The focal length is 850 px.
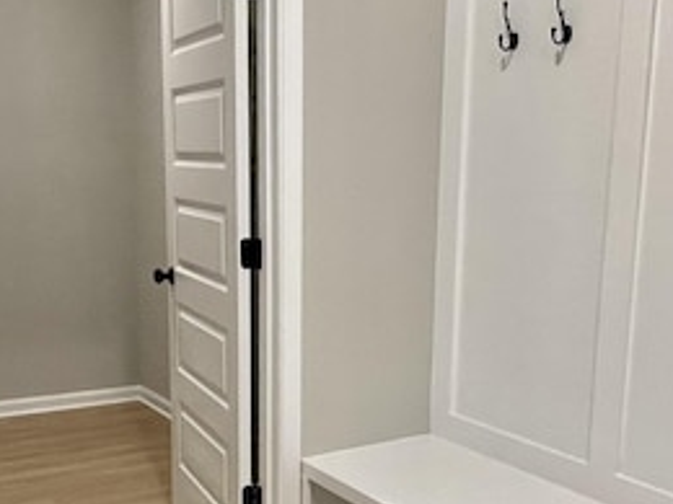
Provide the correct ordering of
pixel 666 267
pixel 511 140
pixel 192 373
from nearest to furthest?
pixel 666 267 < pixel 511 140 < pixel 192 373

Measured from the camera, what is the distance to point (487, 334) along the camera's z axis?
2465 millimetres

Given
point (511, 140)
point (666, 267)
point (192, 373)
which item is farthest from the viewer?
point (192, 373)

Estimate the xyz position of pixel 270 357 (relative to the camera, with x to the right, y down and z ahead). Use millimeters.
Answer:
(-180, 311, 2462)

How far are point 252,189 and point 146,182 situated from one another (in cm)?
243

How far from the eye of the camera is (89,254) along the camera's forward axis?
15.9ft

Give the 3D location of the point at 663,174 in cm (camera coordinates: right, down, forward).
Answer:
(76, -18, 192)

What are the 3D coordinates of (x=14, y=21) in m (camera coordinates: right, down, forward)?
(-1.55, -1.11, 4.59)

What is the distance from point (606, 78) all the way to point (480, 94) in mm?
478

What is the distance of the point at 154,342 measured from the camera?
15.7 ft

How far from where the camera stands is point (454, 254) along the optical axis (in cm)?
258

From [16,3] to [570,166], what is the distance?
337 centimetres

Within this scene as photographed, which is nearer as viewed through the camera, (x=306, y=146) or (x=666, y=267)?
(x=666, y=267)

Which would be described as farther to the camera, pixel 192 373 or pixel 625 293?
pixel 192 373

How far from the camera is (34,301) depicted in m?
4.70

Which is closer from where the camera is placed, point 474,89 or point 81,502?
point 474,89

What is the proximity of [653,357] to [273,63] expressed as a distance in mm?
1258

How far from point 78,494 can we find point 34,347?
1.38 metres

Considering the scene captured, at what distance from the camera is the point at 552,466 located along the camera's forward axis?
2218mm

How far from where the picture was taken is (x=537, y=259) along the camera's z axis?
7.48ft

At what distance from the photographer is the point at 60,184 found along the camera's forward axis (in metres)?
4.74

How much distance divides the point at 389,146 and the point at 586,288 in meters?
0.74

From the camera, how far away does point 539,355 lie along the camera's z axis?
7.45 ft
